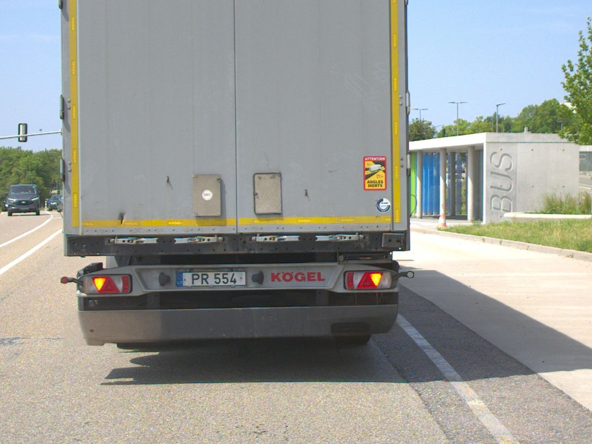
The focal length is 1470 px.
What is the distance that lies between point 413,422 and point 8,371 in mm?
3958

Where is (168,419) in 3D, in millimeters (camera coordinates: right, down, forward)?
(-833, 1284, 9635)

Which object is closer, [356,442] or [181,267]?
[356,442]

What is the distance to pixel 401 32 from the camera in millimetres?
10214

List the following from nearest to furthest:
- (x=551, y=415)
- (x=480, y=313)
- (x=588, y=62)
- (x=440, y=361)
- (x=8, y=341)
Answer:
(x=551, y=415) < (x=440, y=361) < (x=8, y=341) < (x=480, y=313) < (x=588, y=62)

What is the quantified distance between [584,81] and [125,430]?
35643 millimetres

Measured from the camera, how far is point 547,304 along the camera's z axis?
59.8 ft

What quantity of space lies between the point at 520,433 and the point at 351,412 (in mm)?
1335

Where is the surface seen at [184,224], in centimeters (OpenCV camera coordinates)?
(-79, 2, 1043)

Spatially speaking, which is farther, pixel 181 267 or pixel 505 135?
pixel 505 135

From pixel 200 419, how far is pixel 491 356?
3.79 meters

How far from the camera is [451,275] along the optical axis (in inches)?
936

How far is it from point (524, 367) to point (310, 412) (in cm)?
285

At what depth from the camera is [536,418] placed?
960cm

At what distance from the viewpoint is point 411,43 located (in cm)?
1052

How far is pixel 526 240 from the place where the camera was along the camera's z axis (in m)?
34.9

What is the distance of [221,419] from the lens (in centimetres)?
974

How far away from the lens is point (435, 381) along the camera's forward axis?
37.0 ft

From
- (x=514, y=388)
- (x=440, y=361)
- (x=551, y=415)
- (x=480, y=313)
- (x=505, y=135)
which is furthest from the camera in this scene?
(x=505, y=135)

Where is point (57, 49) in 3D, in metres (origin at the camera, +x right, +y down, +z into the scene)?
(-1.68, -1.21, 10.40)

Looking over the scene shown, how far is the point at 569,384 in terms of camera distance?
11.1m

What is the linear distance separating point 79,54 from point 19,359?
3396 mm
